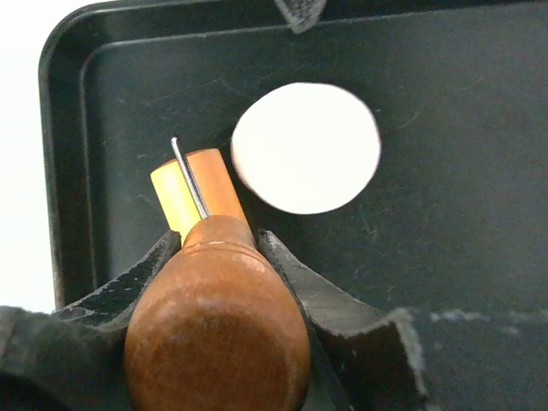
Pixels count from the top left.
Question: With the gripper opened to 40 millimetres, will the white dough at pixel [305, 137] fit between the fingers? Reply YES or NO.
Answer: NO

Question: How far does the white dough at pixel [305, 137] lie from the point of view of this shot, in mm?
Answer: approx. 220 millimetres

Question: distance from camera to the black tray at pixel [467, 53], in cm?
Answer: approx. 21.4 centimetres

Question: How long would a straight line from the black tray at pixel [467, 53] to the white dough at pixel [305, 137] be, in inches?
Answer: approx. 3.9 inches

